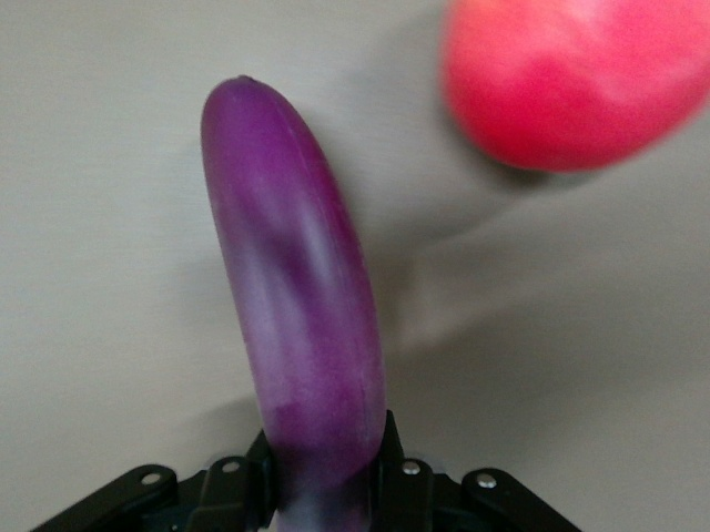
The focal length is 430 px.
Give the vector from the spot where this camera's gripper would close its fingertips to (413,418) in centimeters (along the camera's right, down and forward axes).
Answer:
(3.3, -0.2, 1.0)

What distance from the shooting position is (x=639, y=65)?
9.4cm

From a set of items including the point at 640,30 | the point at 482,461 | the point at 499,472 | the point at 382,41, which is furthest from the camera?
the point at 482,461

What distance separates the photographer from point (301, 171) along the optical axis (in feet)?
0.354

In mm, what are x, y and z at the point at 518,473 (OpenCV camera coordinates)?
(67, 85, 179)

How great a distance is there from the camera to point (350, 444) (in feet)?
0.383

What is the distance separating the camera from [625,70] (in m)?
0.095

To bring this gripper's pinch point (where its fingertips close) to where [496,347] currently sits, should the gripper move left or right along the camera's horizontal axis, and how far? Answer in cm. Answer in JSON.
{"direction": "right", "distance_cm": 6.5}

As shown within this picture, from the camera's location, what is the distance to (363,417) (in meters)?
0.117

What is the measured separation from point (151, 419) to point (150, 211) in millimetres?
84

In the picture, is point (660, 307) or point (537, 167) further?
point (660, 307)

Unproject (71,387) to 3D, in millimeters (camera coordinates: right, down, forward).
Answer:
(-116, 47, 172)

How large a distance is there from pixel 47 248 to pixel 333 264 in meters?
0.126

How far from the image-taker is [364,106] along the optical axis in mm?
157

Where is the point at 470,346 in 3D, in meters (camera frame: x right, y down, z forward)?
(0.045, 0.030, 0.170)

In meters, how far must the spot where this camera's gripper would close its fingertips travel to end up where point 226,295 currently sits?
0.067

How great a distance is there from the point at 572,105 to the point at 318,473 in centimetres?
11.5

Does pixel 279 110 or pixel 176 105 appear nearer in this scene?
pixel 279 110

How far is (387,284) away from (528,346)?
0.062m

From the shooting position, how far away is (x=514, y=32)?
0.100m

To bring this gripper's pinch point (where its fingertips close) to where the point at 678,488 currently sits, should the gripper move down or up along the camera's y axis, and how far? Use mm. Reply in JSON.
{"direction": "down", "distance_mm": 30}

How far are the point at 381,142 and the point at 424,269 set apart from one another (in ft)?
0.166

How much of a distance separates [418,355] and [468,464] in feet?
0.172

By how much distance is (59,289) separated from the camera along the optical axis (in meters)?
0.166

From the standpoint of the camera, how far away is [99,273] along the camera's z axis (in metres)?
0.165

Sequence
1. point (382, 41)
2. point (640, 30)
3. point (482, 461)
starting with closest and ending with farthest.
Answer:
1. point (640, 30)
2. point (382, 41)
3. point (482, 461)
